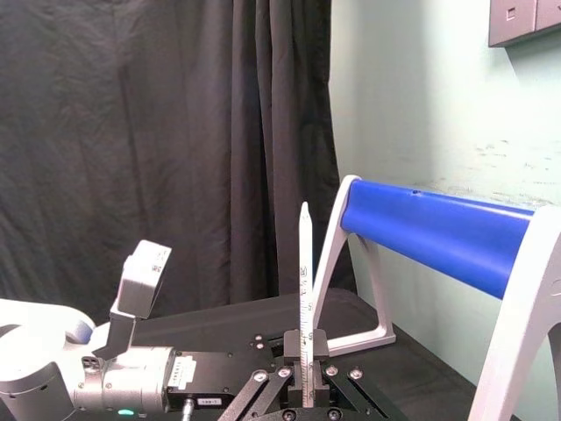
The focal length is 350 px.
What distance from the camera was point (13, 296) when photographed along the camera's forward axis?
4.131 feet

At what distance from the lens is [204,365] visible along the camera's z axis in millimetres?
322

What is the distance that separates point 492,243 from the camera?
0.874ft

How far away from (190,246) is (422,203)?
3.114ft

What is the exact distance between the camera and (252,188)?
39.58 inches

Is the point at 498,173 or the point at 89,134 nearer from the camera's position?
the point at 498,173

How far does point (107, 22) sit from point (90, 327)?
41.80 inches

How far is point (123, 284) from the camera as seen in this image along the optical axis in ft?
0.75

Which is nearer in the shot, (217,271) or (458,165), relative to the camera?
(458,165)

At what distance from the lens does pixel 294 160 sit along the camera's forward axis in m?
0.88

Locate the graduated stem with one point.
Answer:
[304,263]

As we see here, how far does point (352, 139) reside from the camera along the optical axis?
1.20 meters

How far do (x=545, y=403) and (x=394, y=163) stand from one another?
0.64 m

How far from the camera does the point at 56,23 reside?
3.489 feet

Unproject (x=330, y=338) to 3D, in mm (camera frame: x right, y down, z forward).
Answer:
(77, 206, 578)

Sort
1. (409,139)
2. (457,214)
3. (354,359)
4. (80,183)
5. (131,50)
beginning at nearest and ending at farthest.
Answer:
1. (457,214)
2. (354,359)
3. (409,139)
4. (131,50)
5. (80,183)

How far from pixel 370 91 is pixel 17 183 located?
1.22 metres

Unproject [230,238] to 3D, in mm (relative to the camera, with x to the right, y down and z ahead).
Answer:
(-162, 68, 1063)
